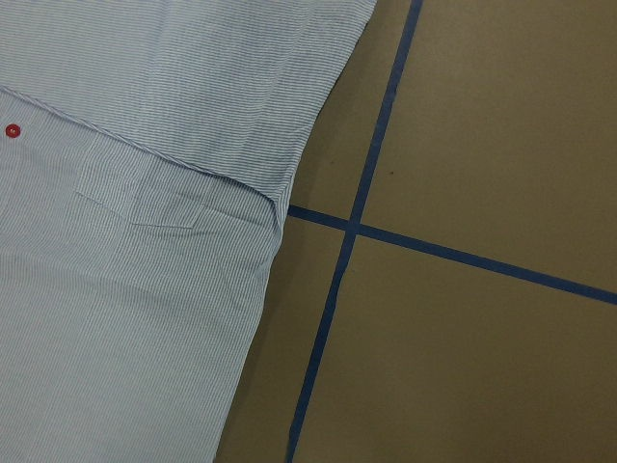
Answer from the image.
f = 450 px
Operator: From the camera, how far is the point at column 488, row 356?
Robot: 39.8 cm.
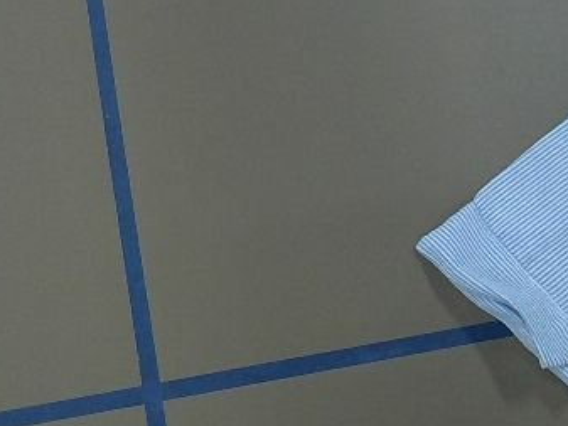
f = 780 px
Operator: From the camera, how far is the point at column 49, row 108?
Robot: 46.0 cm.
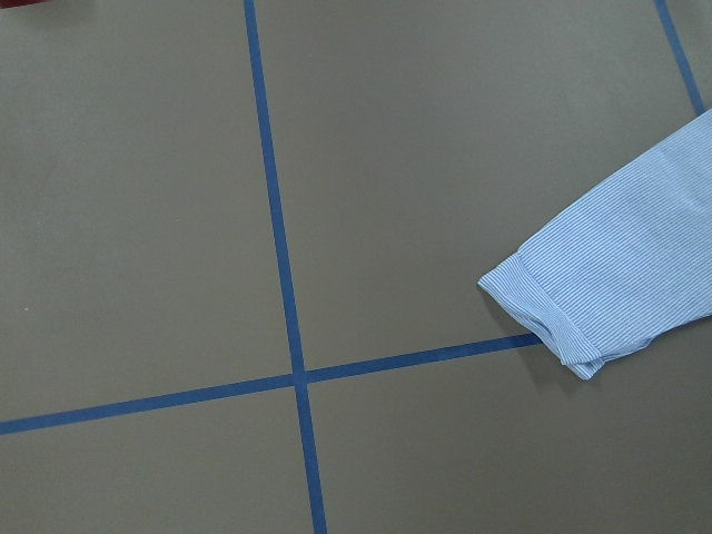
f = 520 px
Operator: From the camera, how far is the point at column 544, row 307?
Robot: 42.1 cm.
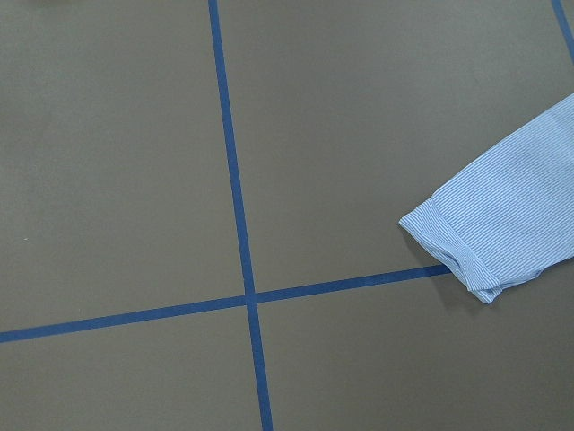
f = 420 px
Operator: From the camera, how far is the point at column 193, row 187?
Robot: 43.3 cm.
